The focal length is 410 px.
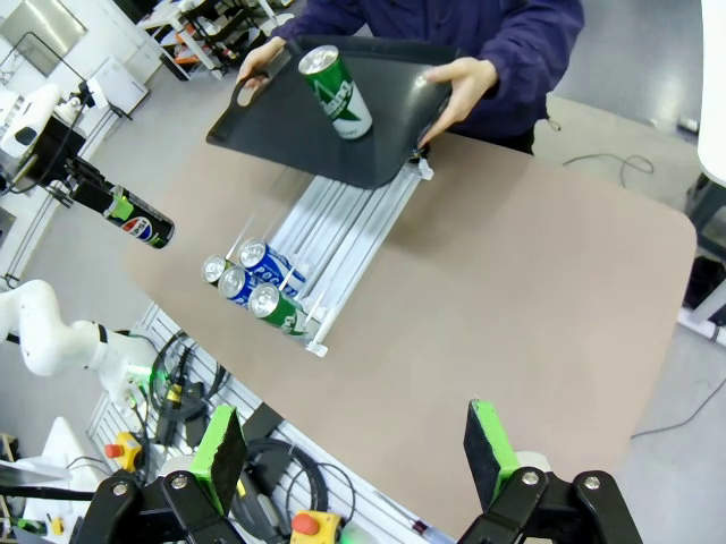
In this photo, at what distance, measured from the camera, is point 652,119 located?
4.970ft

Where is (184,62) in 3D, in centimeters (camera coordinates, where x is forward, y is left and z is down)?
(296.8, 155.6, -189.5)

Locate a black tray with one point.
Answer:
(329, 112)

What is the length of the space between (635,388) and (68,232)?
415.6 centimetres

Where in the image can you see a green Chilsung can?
(336,91)

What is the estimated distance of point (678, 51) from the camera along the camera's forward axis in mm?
1583

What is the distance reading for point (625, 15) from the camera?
1.805 meters

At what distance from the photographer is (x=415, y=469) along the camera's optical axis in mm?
541

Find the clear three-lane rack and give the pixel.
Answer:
(340, 234)

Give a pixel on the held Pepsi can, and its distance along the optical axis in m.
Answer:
(141,221), 0.514 m

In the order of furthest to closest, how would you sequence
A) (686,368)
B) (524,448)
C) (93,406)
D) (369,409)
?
(93,406), (686,368), (369,409), (524,448)

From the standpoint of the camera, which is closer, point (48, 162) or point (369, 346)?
point (48, 162)

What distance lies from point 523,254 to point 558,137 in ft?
4.553

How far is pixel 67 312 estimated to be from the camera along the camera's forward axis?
8.705 ft

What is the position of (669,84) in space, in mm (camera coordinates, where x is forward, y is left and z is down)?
(1539, -1596, -1035)

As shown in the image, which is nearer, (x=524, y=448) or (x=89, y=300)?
(x=524, y=448)

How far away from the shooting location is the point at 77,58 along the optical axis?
9.896ft

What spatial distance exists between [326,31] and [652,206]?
0.673 metres

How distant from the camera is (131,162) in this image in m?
3.060

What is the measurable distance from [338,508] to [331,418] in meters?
0.228

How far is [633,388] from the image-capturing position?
469mm
